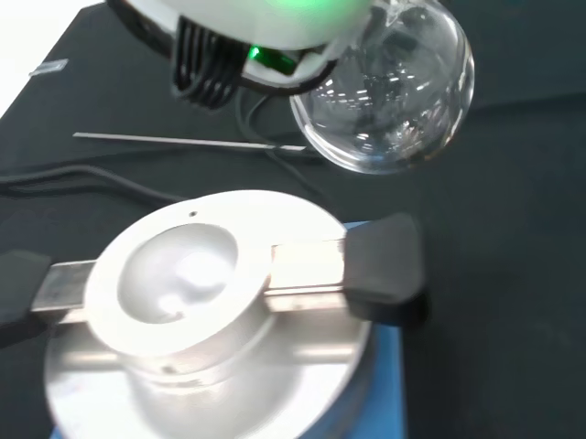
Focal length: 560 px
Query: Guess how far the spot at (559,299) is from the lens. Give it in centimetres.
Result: Roughly 31.1 centimeters.
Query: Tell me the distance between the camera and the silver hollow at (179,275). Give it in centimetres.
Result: Close to 24.6 centimeters.
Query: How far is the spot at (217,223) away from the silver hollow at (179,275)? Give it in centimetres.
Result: Approximately 2.9 centimeters.
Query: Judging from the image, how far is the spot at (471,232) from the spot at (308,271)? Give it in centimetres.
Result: My estimate is 17.5 centimeters.
